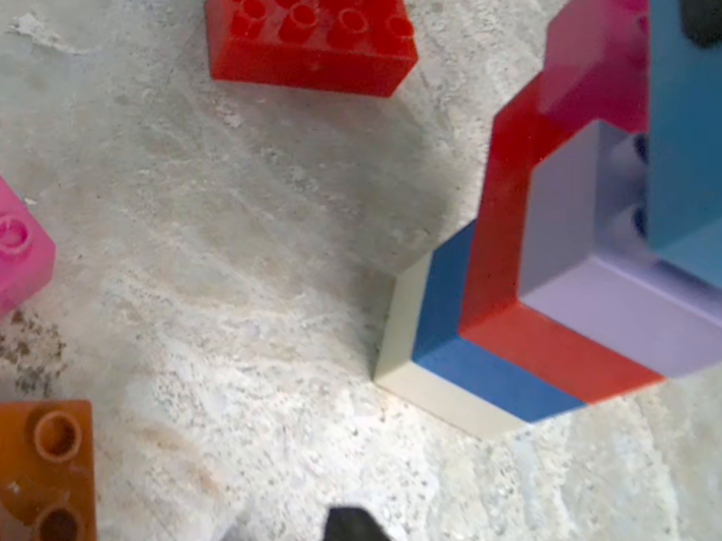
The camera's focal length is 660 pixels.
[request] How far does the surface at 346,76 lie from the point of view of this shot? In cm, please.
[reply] That's 21.7 cm.
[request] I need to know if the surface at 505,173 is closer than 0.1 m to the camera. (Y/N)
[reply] N
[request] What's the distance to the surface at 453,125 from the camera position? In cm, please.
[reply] It's 23.9 cm away.
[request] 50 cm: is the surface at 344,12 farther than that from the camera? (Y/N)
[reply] N
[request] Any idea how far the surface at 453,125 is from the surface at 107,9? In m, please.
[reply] The distance is about 0.121 m.
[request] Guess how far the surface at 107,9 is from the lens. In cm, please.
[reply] I'd say 19.5 cm.
